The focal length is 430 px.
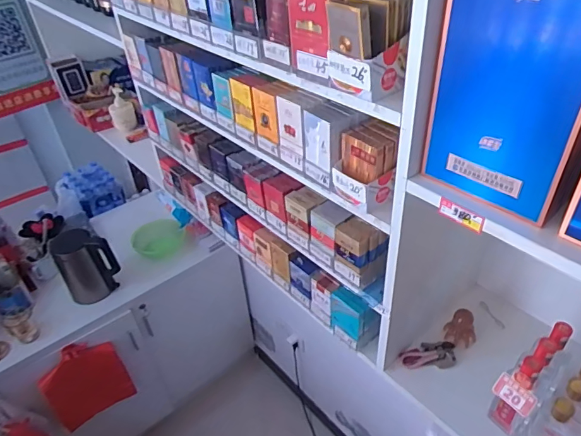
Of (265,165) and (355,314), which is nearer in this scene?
(355,314)

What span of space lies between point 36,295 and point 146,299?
0.345 metres

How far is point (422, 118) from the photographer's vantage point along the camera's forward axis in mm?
464

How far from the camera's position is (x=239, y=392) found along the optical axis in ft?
6.913

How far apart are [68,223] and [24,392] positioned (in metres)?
0.643

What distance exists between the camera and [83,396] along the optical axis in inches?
62.43

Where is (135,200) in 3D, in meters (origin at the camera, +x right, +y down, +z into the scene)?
(-0.733, -0.083, 2.118)

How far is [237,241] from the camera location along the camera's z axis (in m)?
1.005

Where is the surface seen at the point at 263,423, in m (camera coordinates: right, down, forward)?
(-0.125, 0.952, 2.023)

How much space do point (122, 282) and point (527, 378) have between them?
1433mm

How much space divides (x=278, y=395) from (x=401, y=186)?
1.831m

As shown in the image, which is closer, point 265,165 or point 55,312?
point 265,165

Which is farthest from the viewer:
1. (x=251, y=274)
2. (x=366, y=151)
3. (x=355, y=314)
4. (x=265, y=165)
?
(x=251, y=274)

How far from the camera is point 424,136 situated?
47.8 cm

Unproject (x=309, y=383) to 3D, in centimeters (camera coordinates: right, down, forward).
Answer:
(8.5, 73.8, 193.1)

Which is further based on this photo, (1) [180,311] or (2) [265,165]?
(1) [180,311]

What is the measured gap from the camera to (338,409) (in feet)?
6.018

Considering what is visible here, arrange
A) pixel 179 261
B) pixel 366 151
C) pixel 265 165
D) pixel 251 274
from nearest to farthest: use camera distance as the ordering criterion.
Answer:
pixel 366 151 < pixel 265 165 < pixel 179 261 < pixel 251 274

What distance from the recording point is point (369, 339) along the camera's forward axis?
2.555 feet

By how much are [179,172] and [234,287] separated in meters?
0.952

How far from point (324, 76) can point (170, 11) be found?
15.13 inches

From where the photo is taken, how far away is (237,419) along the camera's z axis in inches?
80.02

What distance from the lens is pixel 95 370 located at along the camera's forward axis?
5.194 ft
